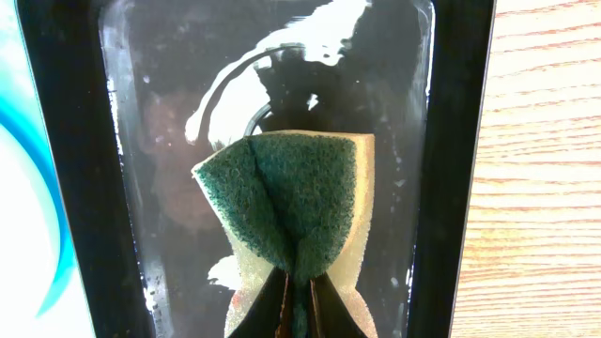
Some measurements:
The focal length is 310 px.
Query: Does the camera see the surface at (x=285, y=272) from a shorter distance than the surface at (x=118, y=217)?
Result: yes
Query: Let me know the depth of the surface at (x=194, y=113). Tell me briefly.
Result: Roughly 6.6 inches.
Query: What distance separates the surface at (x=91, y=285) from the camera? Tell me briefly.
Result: I'd say 6.3 inches.
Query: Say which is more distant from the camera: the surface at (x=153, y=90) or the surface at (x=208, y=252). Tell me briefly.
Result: The surface at (x=208, y=252), it's more distant.
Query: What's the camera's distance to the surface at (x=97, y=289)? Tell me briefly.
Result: Estimated at 6.5 inches.
